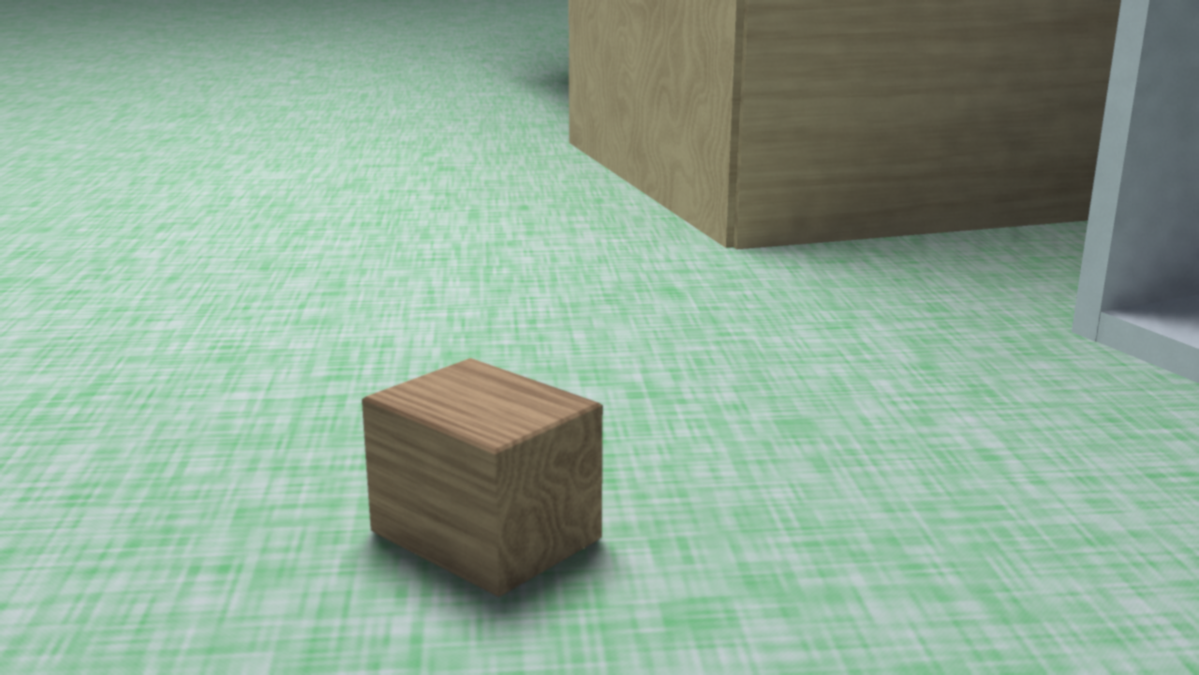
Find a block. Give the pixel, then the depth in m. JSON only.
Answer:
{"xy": [484, 472], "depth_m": 0.244}

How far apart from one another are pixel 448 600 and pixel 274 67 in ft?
2.956

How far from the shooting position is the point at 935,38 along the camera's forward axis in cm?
50.5

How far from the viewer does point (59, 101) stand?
877 mm

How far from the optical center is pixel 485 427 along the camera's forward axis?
25.1 centimetres

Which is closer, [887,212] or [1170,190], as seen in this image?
[1170,190]

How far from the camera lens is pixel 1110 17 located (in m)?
0.527

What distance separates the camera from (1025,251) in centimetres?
51.0

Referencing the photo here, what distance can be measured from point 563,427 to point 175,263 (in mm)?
288

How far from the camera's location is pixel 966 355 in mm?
391

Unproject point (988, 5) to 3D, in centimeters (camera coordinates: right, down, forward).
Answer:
(16.7, -14.2, 50.7)

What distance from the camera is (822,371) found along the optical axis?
0.377m

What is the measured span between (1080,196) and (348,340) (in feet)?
1.155

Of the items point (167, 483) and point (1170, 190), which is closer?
point (167, 483)

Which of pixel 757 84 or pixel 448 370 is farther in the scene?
pixel 757 84

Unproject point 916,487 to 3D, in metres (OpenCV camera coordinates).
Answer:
(0.081, 0.038, 0.302)

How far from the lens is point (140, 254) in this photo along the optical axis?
49.8 centimetres

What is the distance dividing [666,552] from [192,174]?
1.518 feet
